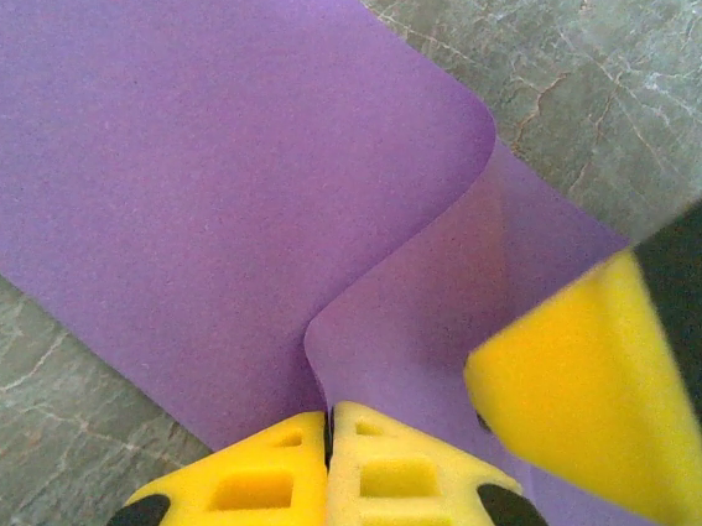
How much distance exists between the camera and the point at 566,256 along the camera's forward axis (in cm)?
12.2

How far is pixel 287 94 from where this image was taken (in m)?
0.104

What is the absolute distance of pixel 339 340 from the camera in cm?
9.8

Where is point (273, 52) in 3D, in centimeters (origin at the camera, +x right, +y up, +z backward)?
(-1.7, 4.6, -10.5)

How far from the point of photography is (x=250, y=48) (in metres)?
0.103

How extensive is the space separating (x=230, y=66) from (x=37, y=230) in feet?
0.164

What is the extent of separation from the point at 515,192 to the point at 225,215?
7.0 cm

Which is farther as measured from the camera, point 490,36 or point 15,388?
point 490,36

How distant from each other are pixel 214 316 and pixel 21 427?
0.036 meters

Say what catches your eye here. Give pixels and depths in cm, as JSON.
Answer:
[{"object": "purple paper", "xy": [188, 177], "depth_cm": 9.4}, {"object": "worktop", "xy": [16, 449], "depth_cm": 7.9}]

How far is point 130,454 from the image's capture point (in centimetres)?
8.4

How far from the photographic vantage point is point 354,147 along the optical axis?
0.107 m

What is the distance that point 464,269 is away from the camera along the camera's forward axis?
0.364ft

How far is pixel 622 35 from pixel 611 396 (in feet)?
0.402

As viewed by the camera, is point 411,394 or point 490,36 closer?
point 411,394

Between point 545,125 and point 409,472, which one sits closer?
point 409,472

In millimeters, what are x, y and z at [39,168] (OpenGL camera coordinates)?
(-57, 17, -86)

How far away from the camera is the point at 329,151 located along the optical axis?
0.345 feet
